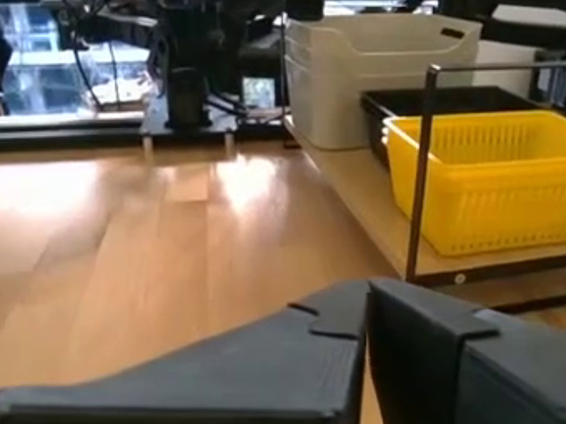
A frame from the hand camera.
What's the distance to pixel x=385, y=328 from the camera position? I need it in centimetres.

9 cm

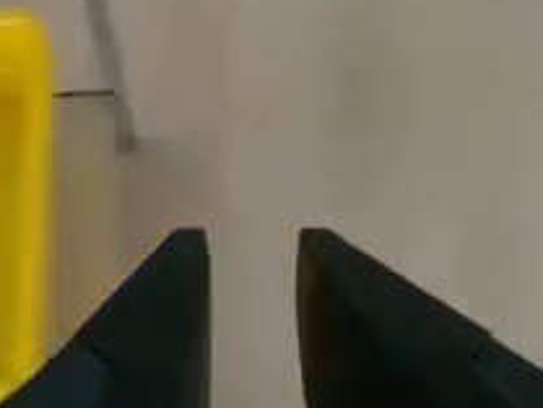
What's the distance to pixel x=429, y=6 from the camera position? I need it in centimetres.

38 cm

